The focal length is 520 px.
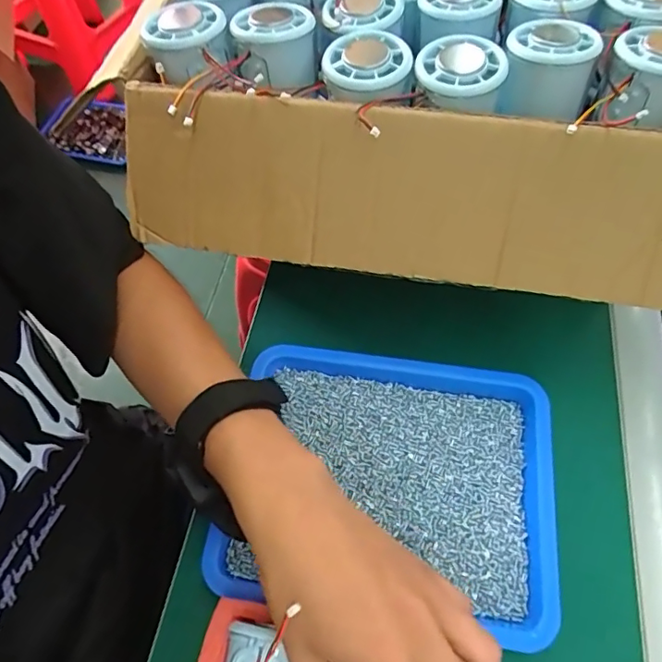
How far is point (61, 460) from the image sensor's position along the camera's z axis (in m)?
0.334

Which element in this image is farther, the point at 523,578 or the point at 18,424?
the point at 523,578

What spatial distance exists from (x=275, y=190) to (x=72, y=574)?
0.287 meters

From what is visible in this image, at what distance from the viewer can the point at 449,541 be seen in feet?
1.150

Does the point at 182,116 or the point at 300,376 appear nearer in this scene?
the point at 182,116

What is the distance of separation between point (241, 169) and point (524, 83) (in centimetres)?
20.2

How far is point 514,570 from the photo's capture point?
0.335 m

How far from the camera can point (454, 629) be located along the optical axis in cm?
24.0

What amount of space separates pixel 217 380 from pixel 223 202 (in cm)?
11.9

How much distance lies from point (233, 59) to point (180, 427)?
0.816 feet

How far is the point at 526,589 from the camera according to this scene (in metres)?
0.330

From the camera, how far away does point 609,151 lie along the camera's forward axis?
0.307 metres

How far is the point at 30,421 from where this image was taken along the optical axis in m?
0.305

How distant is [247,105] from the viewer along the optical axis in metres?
0.328

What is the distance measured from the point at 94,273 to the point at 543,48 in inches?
12.03

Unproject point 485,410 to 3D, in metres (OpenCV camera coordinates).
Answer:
(0.115, 0.059, 0.390)

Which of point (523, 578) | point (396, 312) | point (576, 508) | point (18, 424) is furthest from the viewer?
point (396, 312)

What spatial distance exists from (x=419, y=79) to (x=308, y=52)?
0.295 feet

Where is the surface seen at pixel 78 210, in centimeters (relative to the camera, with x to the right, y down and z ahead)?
(-14.7, -7.0, 30.5)

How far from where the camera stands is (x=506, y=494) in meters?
0.362

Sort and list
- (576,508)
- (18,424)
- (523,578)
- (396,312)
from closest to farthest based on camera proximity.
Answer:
1. (18,424)
2. (523,578)
3. (576,508)
4. (396,312)

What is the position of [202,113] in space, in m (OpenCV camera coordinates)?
(-0.082, -0.139, 0.332)

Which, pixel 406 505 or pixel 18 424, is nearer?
pixel 18 424
